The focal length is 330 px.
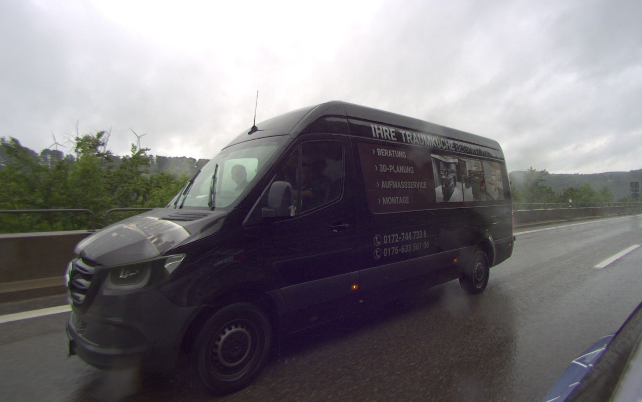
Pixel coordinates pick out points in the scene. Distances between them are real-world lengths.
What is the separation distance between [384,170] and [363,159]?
0.37 metres

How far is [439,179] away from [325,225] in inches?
87.0

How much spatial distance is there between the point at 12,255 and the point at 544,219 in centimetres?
2456

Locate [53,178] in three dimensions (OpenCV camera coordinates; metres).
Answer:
(-8.13, -0.55, 10.26)

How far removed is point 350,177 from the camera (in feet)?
12.4

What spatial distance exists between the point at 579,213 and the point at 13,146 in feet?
109

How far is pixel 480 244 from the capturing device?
593 centimetres

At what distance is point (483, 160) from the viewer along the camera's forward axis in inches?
222

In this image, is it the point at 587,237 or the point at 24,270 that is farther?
the point at 587,237

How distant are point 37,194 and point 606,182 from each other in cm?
7546

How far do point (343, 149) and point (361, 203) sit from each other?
2.46 feet

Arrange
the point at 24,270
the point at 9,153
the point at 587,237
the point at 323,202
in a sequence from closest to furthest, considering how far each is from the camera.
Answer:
the point at 323,202 → the point at 24,270 → the point at 9,153 → the point at 587,237

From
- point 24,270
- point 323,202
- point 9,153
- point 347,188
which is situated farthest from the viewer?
point 9,153

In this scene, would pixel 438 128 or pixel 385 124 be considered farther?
pixel 438 128

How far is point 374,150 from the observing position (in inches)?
149

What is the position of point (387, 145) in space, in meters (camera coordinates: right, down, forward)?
(0.84, -0.58, 3.94)

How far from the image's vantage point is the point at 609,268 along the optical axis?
711 centimetres

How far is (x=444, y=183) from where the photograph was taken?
15.3 feet

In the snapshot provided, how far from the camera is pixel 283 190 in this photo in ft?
14.5

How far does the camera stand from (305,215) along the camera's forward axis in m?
3.50

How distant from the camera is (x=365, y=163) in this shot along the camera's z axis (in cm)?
373

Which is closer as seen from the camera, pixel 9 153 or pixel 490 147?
pixel 490 147

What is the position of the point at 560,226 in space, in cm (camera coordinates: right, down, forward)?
(1309, 152, 1782)
